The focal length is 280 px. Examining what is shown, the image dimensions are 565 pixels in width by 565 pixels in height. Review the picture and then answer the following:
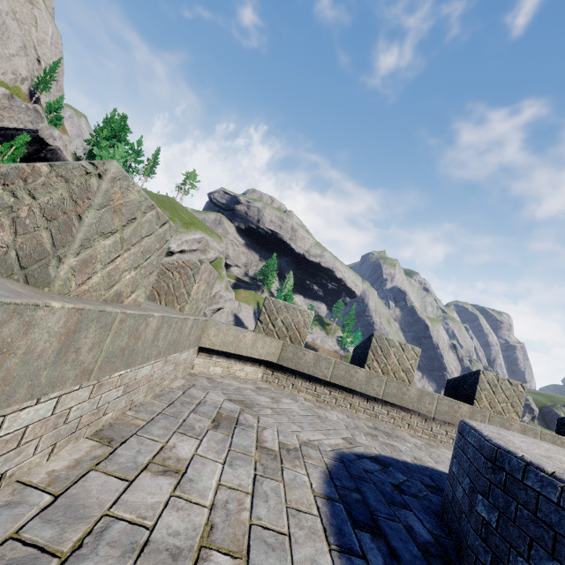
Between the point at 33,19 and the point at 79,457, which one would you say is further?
the point at 33,19

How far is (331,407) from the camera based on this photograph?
658 cm

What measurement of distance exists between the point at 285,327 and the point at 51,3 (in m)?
103

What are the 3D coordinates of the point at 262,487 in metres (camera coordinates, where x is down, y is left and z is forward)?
(1.74, 0.17, 2.39)

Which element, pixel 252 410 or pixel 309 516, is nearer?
pixel 309 516

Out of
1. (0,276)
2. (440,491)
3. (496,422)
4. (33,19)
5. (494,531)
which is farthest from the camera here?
(33,19)

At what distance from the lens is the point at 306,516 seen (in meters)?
2.20

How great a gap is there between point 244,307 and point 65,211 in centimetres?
6520

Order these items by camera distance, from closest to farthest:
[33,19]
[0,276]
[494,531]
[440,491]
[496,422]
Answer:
[0,276] → [494,531] → [440,491] → [496,422] → [33,19]

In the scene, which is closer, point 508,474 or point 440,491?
point 508,474

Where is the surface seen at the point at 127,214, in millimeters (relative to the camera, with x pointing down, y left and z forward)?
(-541, 1241, 2264)

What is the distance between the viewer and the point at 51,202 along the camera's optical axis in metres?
1.87

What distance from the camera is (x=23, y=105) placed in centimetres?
2786

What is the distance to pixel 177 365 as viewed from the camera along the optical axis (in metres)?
4.34

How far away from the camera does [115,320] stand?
2.08m

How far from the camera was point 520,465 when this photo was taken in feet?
6.47

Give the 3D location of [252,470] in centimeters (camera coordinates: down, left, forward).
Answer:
(173, 27, 260)

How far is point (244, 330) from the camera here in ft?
20.6

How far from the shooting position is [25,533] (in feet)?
4.46

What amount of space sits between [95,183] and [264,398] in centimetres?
454

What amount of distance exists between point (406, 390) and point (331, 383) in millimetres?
1843

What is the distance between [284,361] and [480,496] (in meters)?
4.88

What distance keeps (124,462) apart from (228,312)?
61891mm
